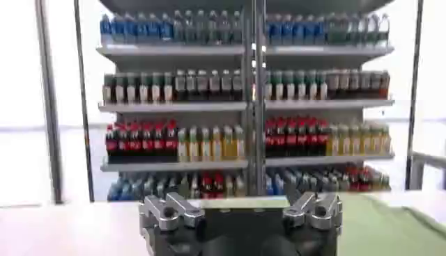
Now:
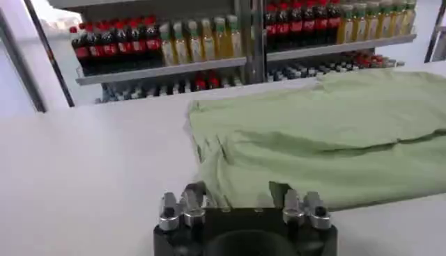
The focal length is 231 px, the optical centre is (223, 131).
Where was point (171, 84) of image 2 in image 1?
[180, 177]
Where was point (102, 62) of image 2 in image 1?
[126, 155]
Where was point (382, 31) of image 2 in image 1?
[364, 149]
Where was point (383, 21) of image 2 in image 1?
[364, 141]
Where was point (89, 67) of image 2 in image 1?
[114, 157]
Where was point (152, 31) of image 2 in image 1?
[172, 134]
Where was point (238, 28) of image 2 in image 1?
[243, 138]
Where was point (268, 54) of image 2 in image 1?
[267, 160]
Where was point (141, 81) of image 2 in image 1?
[155, 171]
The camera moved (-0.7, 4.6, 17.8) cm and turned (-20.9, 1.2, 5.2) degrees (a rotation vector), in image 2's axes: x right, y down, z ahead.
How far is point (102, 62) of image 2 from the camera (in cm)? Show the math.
Same point in image 1: (126, 155)
Lens distortion: small
With the camera's turn undone = (126, 155) rotated by (20.9, -1.2, -5.2) degrees = (117, 79)
Parallax in y = 79 - 62 = 17 px
Pixels from centre = 79 - 131 = -52 px
Depth = (focal length * move down - pixels from centre * move ahead) / parallax = (231 * 4.6 - (-52) * 17.8) / 17 = (1062.6 - (-925.6)) / 17 = 1988.2 / 17 = 117.0 cm
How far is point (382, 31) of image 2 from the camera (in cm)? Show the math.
Same point in image 1: (364, 149)
Lens distortion: small
With the camera's turn undone = (364, 149) rotated by (20.9, -1.2, -5.2) degrees = (361, 50)
Parallax in x = 361 - 382 = -21 px
Pixels from centre = 361 - 223 = 138 px
Depth = (focal length * move right - pixels from centre * move ahead) / parallax = (231 * (-0.7) - 138 * 17.8) / (-21) = (-161.7 - 2456.4) / (-21) = -2618.1 / (-21) = 124.7 cm
